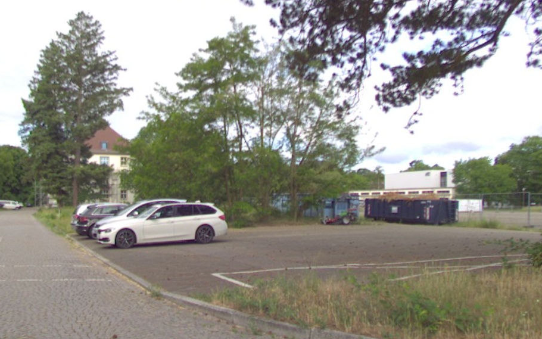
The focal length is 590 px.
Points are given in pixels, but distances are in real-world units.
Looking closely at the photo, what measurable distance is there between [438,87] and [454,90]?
114cm

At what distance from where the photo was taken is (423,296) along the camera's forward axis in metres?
8.02

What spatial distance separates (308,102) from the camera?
34.7 metres

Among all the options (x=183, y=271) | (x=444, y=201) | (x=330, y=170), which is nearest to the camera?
(x=183, y=271)

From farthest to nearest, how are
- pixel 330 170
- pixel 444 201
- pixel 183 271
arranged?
pixel 444 201 > pixel 330 170 > pixel 183 271

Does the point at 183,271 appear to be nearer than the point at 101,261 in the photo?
Yes

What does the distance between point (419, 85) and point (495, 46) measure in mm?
1917

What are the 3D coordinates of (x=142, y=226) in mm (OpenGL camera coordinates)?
(-4289, -1831, -19353)

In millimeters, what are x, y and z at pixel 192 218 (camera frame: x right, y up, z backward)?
(-2702, -1652, -20195)

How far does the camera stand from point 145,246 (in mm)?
19644

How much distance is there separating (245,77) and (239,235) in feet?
29.9

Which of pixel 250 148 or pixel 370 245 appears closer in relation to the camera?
pixel 370 245

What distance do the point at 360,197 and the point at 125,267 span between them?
24641mm

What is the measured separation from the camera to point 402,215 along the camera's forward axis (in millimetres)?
40583

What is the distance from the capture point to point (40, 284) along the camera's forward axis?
10150 mm

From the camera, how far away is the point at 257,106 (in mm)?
34159

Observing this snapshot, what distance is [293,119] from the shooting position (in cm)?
3333

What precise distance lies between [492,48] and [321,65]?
3919 mm

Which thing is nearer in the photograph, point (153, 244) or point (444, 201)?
point (153, 244)

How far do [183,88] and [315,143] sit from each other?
7.91 m

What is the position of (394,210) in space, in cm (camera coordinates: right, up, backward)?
(807, -264, -4123)

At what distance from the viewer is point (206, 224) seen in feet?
67.6

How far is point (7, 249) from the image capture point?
58.4 feet
